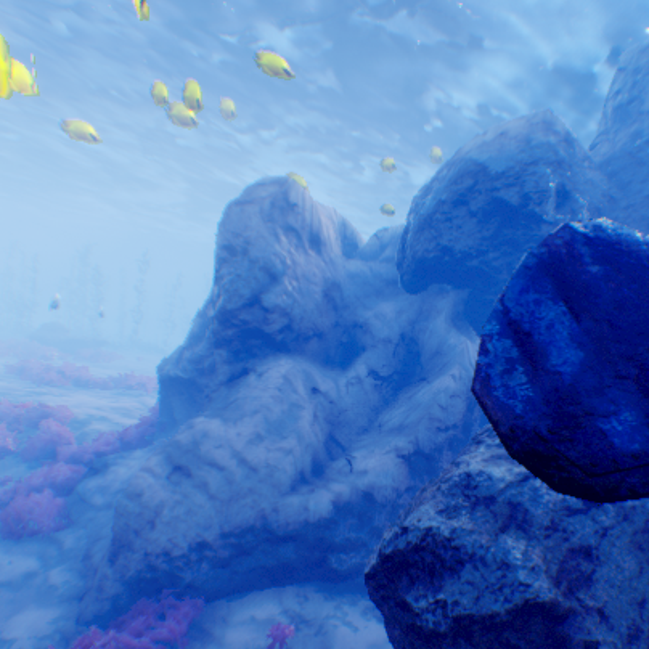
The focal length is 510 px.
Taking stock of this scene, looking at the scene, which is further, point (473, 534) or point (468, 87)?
point (468, 87)

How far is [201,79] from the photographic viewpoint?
905 inches

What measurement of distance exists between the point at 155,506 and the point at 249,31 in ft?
52.7

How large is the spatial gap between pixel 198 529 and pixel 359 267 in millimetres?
7190

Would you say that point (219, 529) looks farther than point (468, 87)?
No

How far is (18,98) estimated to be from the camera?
2950cm

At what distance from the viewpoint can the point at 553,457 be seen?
256 centimetres

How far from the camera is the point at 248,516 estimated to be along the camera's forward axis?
27.1 feet

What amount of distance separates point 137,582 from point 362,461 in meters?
4.05

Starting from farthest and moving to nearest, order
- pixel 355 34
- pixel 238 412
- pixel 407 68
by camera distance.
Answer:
pixel 407 68, pixel 355 34, pixel 238 412

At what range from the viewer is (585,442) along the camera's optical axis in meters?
2.57

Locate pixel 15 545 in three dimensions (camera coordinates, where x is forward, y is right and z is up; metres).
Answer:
(9.96, -5.66, -4.17)

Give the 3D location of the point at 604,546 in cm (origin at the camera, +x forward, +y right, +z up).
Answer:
(408, 251, -199)

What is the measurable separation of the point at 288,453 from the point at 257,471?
1.92 ft

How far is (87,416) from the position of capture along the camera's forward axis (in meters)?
16.1

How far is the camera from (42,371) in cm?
2163

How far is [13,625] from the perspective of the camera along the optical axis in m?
8.20

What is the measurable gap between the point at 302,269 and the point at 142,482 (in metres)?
5.17

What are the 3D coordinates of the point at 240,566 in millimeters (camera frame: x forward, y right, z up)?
(8168, -1354, -3962)

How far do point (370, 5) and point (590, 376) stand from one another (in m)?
16.1

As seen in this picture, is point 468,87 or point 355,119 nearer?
point 468,87

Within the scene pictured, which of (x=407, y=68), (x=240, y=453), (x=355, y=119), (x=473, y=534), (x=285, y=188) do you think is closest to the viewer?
(x=473, y=534)

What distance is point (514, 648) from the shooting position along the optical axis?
11.9 feet
